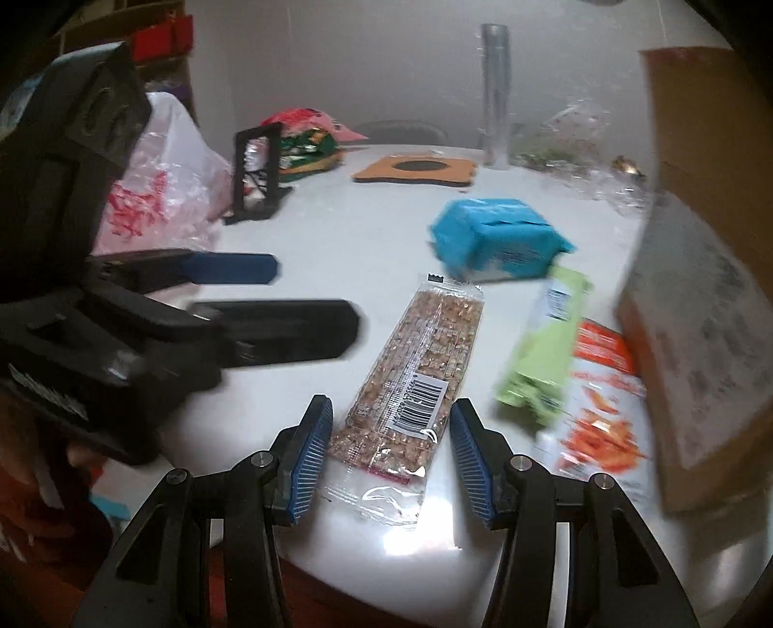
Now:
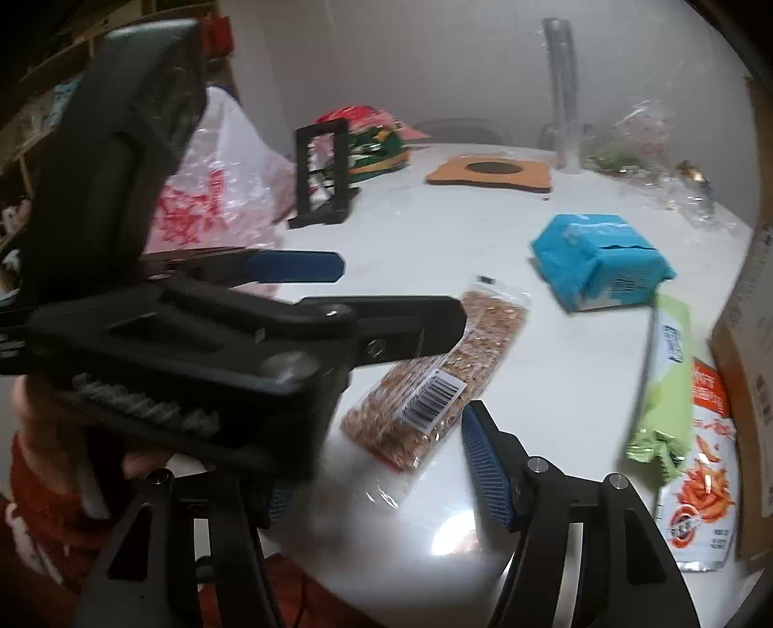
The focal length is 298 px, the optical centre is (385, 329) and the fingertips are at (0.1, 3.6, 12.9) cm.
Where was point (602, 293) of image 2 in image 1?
[489, 265]
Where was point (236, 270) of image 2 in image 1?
[173, 272]
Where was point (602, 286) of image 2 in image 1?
[487, 258]
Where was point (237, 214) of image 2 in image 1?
[177, 211]
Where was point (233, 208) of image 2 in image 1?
[173, 206]
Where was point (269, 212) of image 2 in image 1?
[205, 210]
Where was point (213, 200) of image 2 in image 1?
[156, 198]
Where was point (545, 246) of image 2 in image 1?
[441, 229]
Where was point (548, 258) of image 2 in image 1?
[441, 239]
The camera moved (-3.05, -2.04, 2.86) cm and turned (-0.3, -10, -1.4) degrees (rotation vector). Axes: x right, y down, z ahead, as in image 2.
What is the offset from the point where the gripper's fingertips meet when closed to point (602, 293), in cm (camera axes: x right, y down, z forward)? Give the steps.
Match in image 1: (489, 265)
Lens distortion: too large to triangulate
Depth ~ 14.9 cm
Right of the camera ~ 13.6 cm
Down from the camera ~ -2.2 cm
Offset = (right, down, depth) - fingertips = (13.6, -2.2, 14.9) - (0.1, 3.6, 12.9) = (13.5, -5.8, 2.0) cm
Between the fingers? no
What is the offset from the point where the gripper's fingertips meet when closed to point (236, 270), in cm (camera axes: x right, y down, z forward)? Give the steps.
Match in image 1: (173, 272)
Lens distortion: too large to triangulate
Depth ~ 13.2 cm
Right of the camera ~ -7.3 cm
Down from the camera ~ -2.9 cm
Offset = (right, down, depth) - fingertips = (-7.3, -2.9, 13.2) - (0.1, 3.6, 12.9) = (-7.4, -6.5, 0.3) cm
Between the fingers? no
